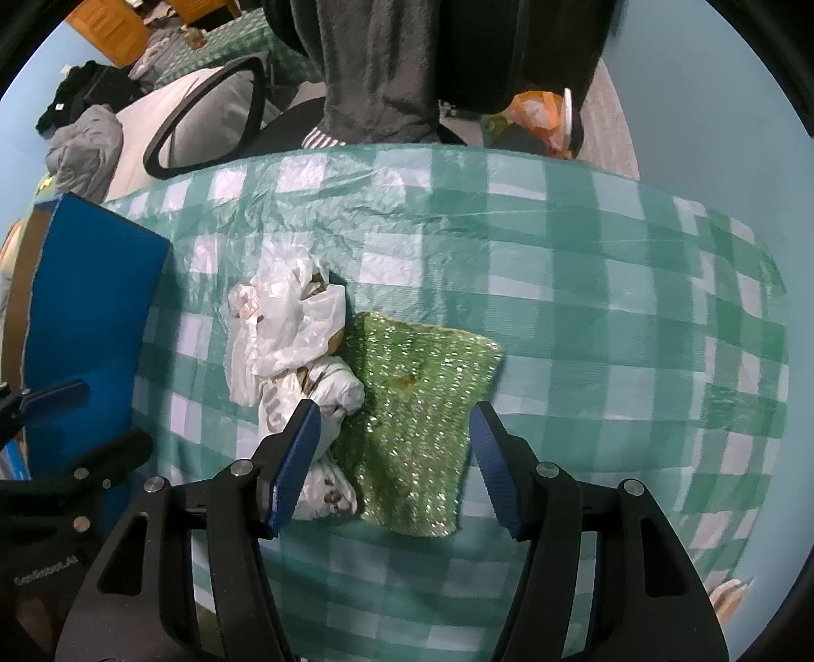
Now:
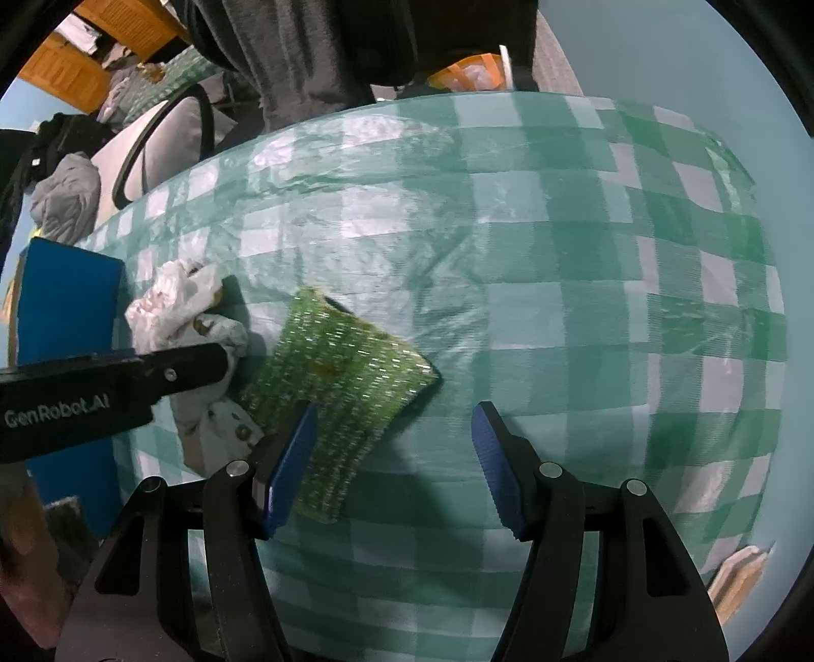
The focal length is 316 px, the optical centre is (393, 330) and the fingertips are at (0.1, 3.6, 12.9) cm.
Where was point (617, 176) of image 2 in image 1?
[702, 283]
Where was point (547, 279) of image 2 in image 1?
[649, 366]
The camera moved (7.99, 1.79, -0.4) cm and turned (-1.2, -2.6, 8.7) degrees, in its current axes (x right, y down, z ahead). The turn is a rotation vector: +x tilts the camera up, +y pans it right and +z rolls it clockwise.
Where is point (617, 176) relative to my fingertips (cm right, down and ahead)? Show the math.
In image 1: (702, 283)
Lens distortion: too large to triangulate
Estimated depth ≈ 12.2 cm
Right of the camera ≈ 12.0 cm
Down from the camera ≈ -8.2 cm
From the fingertips = (right, down, depth) − fingertips = (12.0, -8.2, 12.2) − (0.1, 3.6, 12.9) = (11.9, -11.8, -0.7) cm
Would closing now pinch that exact spot? no
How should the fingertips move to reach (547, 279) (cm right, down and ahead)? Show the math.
In image 1: (649, 366)
Lens distortion: too large to triangulate
Estimated depth ≈ 13.0 cm
Right of the camera ≈ 7.0 cm
Down from the camera ≈ -2.3 cm
From the fingertips = (right, down, depth) − fingertips = (7.0, -2.3, 13.0) − (0.1, 3.6, 12.9) = (6.9, -5.9, 0.1) cm
Would closing now pinch that exact spot? no
